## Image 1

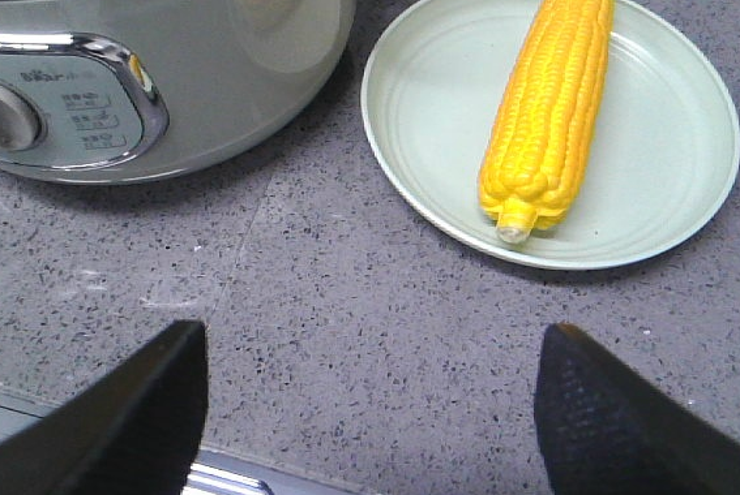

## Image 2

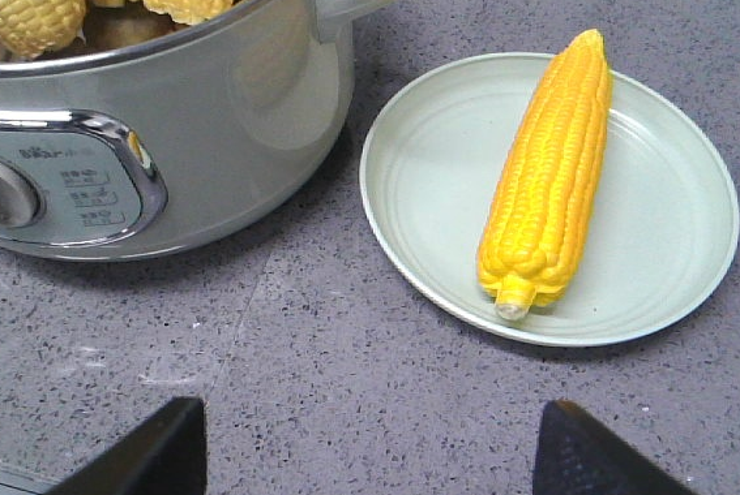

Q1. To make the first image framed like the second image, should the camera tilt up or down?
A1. up

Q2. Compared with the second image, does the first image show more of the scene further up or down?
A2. down

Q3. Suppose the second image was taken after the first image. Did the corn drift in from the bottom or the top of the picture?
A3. the top

